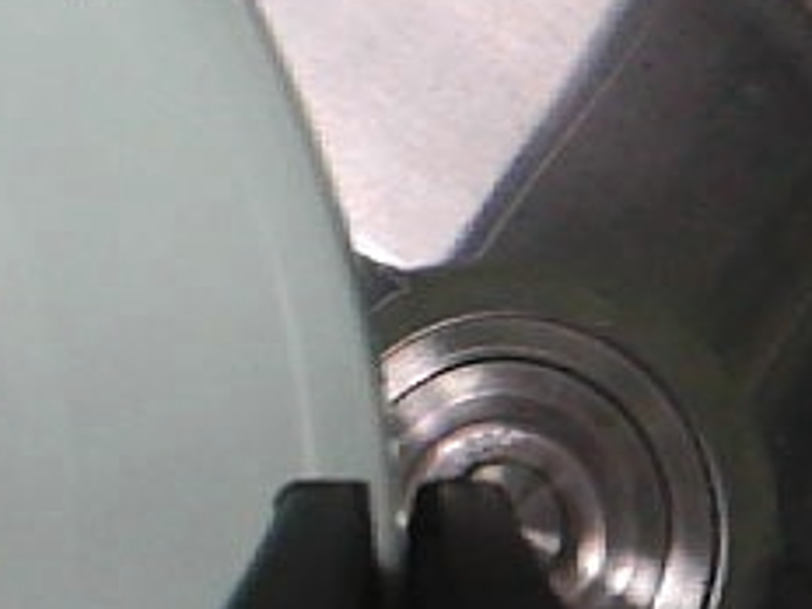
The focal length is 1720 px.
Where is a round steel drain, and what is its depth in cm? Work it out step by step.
Location: (519, 404)
Endpoints: (415, 333), (713, 598)
Apparent span = √((713 - 415)² + (598 - 333)²) = 399 px
Physical span ≈ 10.4 cm
Distance from the camera = focal length · physical span / apparent span = 1720 · 10.4 / 399 = 44.8 cm
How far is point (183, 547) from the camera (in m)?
0.135
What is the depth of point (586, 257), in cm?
47.1
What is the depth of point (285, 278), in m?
0.131
